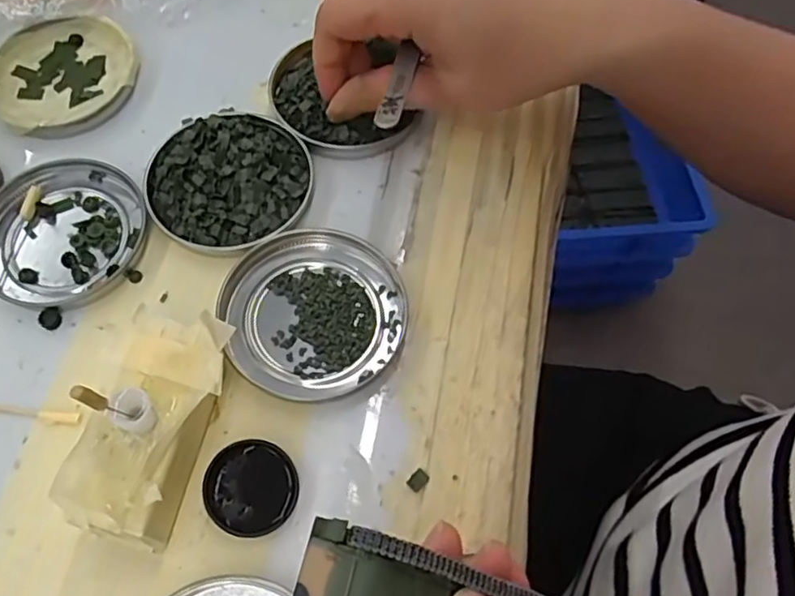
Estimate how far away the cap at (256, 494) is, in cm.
24.9
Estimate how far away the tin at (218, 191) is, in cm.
30.7
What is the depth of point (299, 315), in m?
0.273
